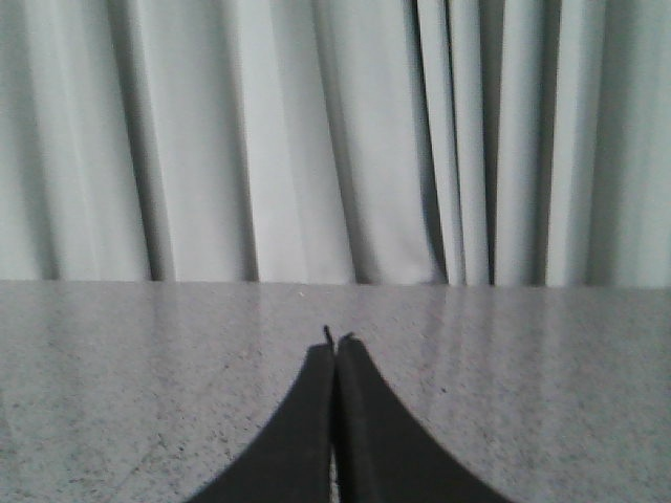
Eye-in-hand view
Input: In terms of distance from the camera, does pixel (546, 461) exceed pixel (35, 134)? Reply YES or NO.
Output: NO
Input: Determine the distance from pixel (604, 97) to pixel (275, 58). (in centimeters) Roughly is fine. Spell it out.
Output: Thirty-eight centimetres
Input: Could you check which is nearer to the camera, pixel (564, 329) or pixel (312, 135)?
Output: Pixel (564, 329)
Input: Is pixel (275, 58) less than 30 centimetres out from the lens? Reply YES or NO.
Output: NO
